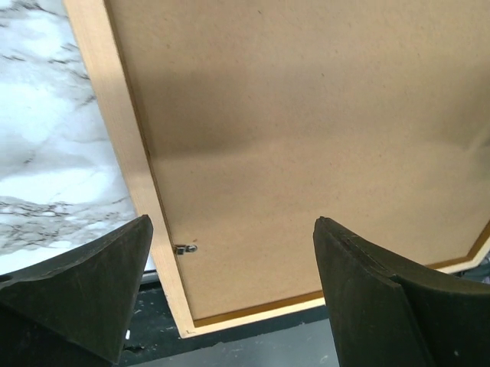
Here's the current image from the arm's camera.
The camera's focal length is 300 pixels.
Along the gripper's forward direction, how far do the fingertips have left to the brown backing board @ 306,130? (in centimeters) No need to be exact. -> About 7 centimeters, forward only.
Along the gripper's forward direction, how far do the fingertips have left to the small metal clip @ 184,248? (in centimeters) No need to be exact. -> About 3 centimeters, forward only.
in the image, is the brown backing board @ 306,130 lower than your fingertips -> No.
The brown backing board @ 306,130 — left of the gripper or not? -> No
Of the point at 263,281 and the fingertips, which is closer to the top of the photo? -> The fingertips are closer to the top edge than the point at 263,281.
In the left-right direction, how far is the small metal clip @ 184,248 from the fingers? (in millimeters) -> About 40 millimeters left.
